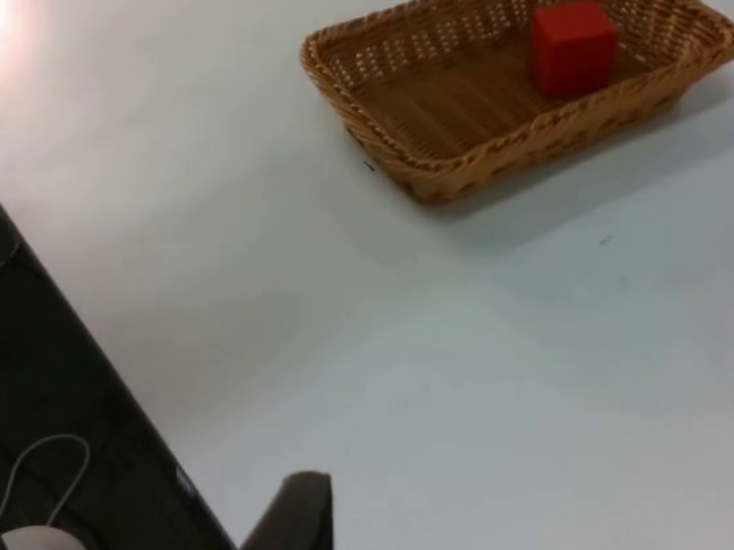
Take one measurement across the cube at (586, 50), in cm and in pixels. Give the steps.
Physical size: about 6.4 cm
Edges: (530, 50), (617, 50)
Apparent size = 617 - 530 = 87 px
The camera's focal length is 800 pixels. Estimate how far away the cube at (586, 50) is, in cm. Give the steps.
Distance = focal length * physical size / apparent size = 800 * 6.4 / 87 = 58.9 cm
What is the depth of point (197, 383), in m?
0.48
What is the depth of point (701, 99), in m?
0.64
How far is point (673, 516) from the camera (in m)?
0.41
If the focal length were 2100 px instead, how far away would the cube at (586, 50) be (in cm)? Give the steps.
Distance = focal length * physical size / apparent size = 2100 * 6.4 / 87 = 154.5 cm
